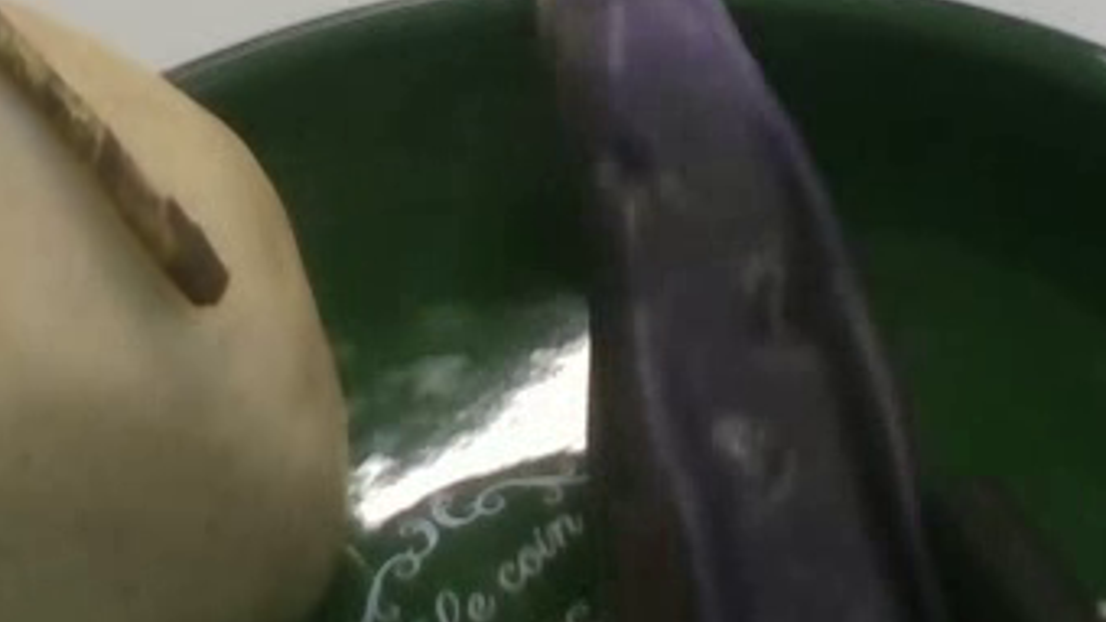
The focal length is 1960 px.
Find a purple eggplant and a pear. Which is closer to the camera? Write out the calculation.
Purple eggplant: pixel (753, 470), depth ≈ 17.7 cm
Pear: pixel (37, 398), depth ≈ 19.8 cm
Comparison: 17.7 < 19.8
Closer: purple eggplant
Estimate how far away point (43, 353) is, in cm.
19.7
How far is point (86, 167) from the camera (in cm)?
20.2
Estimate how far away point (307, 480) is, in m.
0.220
